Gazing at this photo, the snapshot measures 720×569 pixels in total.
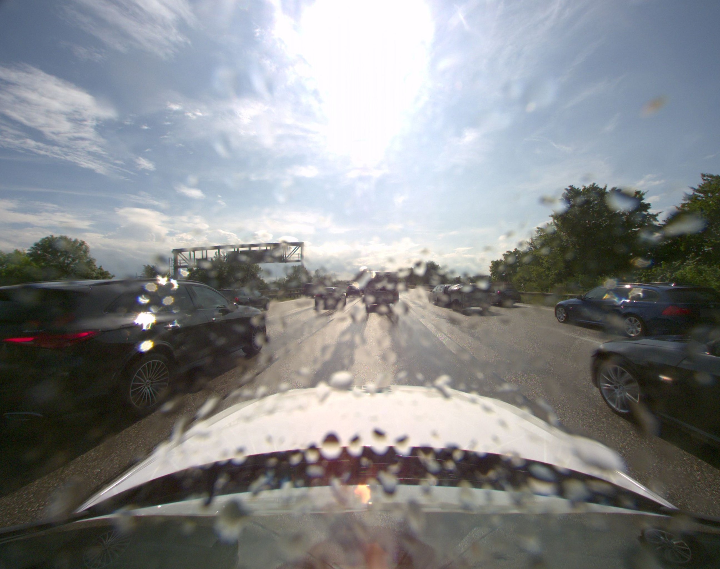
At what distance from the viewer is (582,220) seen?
20.3 m

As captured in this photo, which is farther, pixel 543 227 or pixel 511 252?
pixel 511 252

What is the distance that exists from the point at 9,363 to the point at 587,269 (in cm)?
2538

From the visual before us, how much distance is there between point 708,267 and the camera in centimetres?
1293

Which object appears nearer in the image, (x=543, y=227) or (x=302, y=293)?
(x=543, y=227)

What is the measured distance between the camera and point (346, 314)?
1378 cm

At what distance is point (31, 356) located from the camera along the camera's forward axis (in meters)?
2.26

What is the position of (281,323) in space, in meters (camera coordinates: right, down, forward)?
(-3.34, 1.61, 10.73)

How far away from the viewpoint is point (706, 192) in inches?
572

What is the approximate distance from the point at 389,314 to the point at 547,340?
33.7ft

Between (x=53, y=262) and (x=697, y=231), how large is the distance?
54940 millimetres

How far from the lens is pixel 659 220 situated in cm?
1835

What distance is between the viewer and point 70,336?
2519mm

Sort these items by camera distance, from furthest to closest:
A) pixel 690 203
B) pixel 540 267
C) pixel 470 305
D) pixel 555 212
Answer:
pixel 540 267
pixel 555 212
pixel 690 203
pixel 470 305

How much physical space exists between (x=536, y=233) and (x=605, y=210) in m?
7.36

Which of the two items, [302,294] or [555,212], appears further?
[302,294]

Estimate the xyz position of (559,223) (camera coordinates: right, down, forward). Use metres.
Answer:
(17.24, -5.19, 23.88)

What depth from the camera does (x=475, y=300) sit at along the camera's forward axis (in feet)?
42.4

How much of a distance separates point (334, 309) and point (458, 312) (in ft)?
23.7

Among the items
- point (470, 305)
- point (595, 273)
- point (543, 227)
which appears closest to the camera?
point (470, 305)

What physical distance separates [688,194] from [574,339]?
58.3 feet

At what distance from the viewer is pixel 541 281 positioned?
2286 cm

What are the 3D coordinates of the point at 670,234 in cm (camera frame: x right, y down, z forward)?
(1718, -267, 1513)
